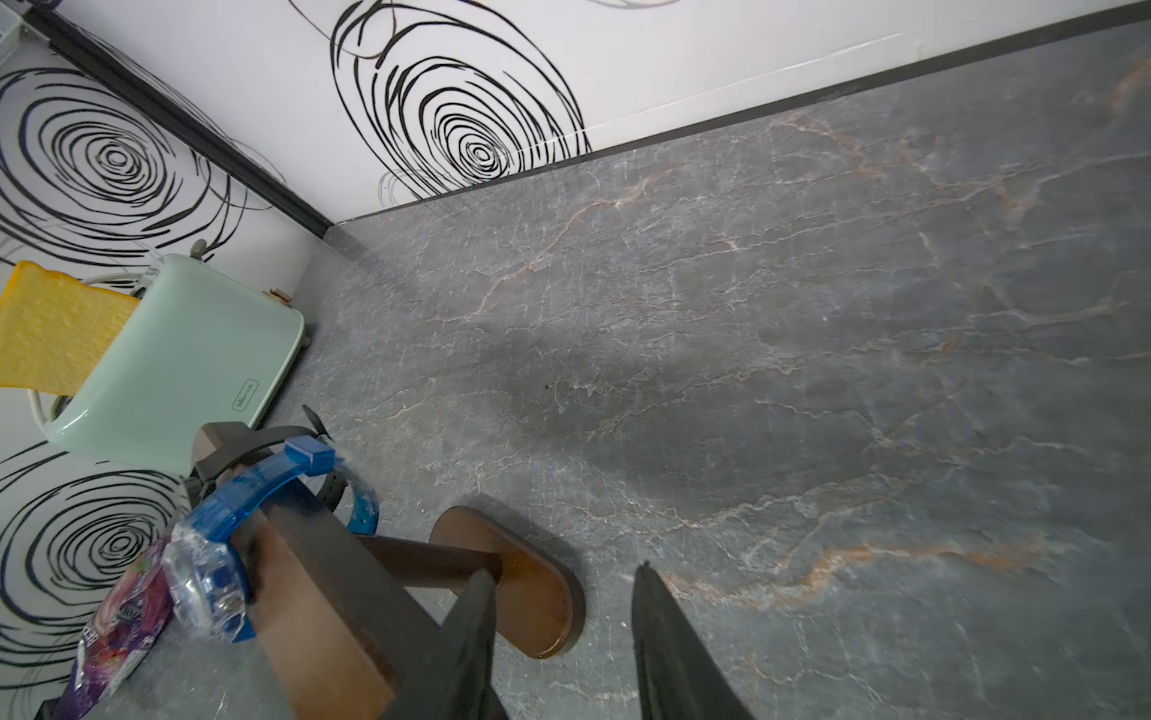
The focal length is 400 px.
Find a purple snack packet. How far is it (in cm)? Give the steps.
Location: (121, 631)
Edge pixels: (93, 615), (145, 653)
Apparent span = √((145 − 93)² + (653 − 615)²) = 64 px
True span ≈ 7.0 cm
Distance = focal length × true span ÷ apparent span = 400 × 7.0 ÷ 64 = 43.8 cm
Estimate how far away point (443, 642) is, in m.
0.071
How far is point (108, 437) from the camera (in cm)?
42.2
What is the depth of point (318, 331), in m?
0.563
